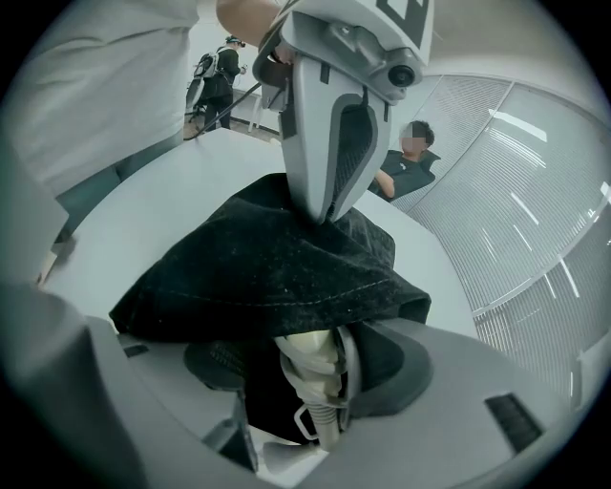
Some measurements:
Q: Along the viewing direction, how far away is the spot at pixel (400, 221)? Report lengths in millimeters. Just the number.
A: 431
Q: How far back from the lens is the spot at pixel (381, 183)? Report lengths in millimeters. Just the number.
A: 799
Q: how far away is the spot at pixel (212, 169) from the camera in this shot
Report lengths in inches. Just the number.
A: 7.8
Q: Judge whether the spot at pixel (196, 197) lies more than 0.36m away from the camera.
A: no
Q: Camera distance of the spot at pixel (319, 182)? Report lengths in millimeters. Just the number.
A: 83
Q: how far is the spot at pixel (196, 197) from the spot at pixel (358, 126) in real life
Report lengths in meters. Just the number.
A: 0.197
